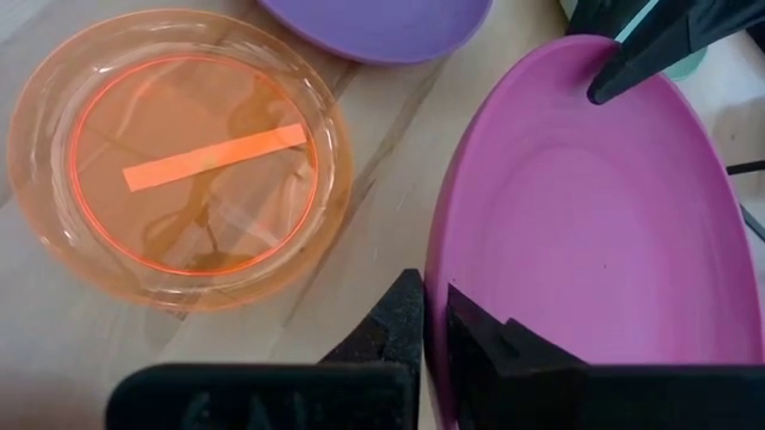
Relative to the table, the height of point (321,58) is 0.0 cm.
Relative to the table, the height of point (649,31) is 14.6 cm.
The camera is 22.4 cm above the table.
